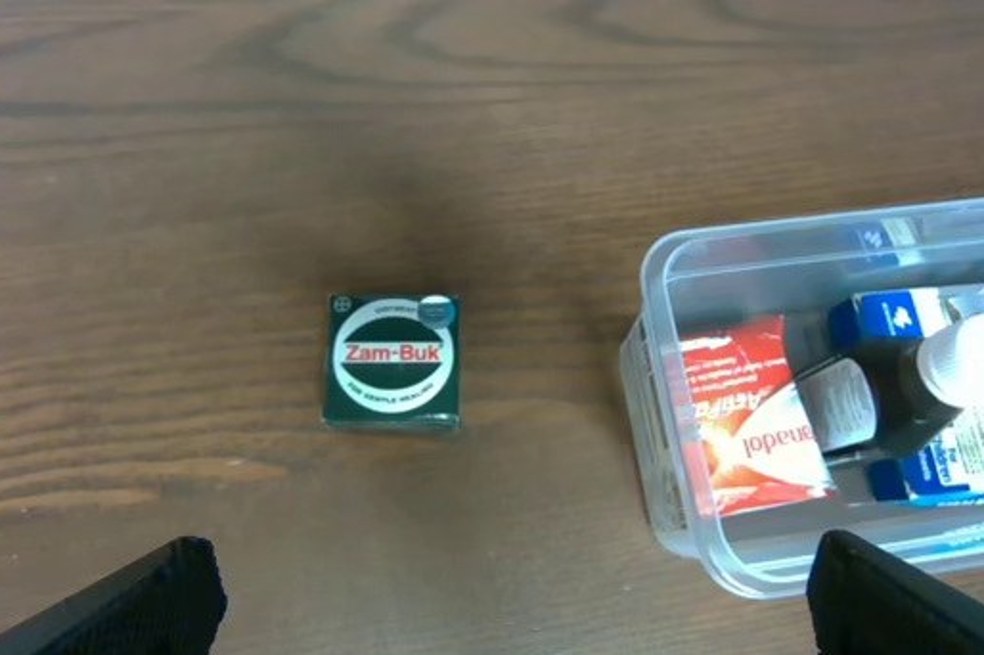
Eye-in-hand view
The side of the gripper that the container near x=728, y=274 is on is the right.
To center on the red ActiFast packet near x=760, y=458, the arm must translate right.
Horizontally, the small green Zam-Buk box near x=391, y=357 is offset from the gripper to the left.
The approach depth from the fingertips to the red ActiFast packet near x=760, y=458 is about 15 cm.
